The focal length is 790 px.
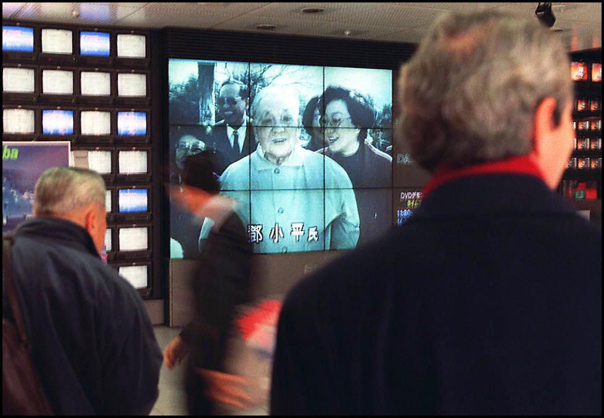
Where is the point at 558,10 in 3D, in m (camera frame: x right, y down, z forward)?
(2.33, -1.80, 7.21)

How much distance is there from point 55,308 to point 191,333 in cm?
110

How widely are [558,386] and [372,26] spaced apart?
7370 millimetres

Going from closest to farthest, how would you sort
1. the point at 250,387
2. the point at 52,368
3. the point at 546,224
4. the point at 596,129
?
the point at 546,224 < the point at 52,368 < the point at 250,387 < the point at 596,129

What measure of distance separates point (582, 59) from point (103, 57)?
20.5 ft

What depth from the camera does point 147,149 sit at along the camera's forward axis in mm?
8008

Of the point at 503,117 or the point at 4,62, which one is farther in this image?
the point at 4,62

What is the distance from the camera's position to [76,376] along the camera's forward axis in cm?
209

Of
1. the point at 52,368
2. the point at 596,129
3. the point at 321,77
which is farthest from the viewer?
the point at 596,129

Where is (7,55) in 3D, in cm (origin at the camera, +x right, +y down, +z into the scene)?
(-272, -141, 733)

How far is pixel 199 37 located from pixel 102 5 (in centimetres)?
143

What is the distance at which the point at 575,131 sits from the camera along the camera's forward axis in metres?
10.6

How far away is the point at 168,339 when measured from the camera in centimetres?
755

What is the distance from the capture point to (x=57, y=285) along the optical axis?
2113 millimetres

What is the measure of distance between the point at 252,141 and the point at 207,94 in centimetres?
66

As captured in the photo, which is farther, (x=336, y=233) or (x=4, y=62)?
(x=336, y=233)

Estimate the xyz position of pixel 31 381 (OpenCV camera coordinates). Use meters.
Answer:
(-0.63, 0.40, 1.84)

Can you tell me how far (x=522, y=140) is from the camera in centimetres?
93

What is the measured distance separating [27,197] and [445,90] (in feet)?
22.3

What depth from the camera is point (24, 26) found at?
741 cm

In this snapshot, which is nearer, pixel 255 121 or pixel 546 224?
pixel 546 224

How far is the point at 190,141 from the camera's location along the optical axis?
7.98m

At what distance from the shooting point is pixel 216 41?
8109 millimetres
